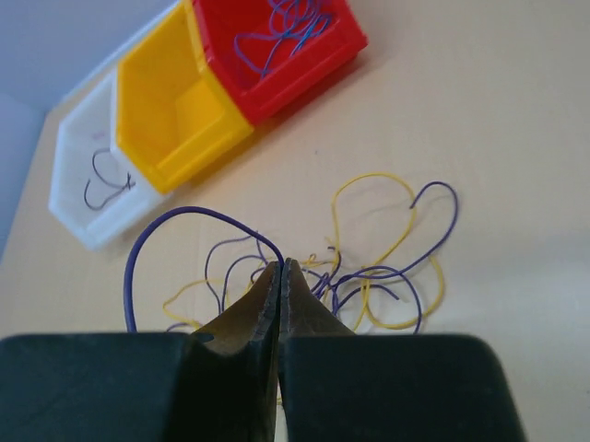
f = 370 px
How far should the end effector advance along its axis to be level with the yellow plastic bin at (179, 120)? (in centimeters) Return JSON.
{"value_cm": 30.1}
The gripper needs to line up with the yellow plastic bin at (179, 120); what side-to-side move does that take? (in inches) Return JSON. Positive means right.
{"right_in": -5.4}
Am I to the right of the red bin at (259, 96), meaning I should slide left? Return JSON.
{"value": true}
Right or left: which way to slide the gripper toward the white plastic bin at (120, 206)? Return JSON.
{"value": "left"}
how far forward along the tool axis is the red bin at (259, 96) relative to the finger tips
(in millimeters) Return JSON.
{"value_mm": 206}
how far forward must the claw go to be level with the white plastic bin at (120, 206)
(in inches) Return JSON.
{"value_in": 7.0}
